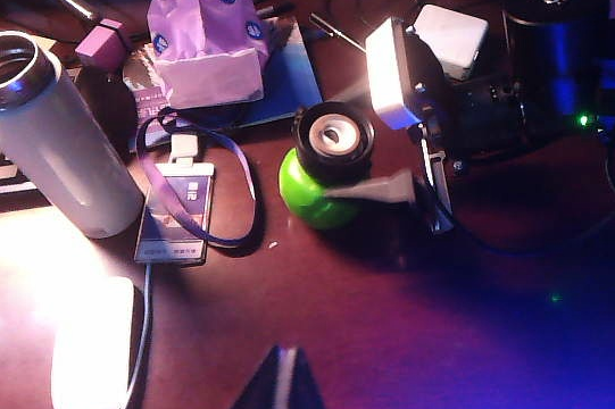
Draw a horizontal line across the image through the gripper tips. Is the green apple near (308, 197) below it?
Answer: no
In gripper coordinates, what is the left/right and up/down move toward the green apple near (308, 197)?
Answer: left: 16 millimeters and down: 163 millimeters
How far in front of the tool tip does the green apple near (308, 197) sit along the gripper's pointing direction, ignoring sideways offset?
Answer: 290 millimeters
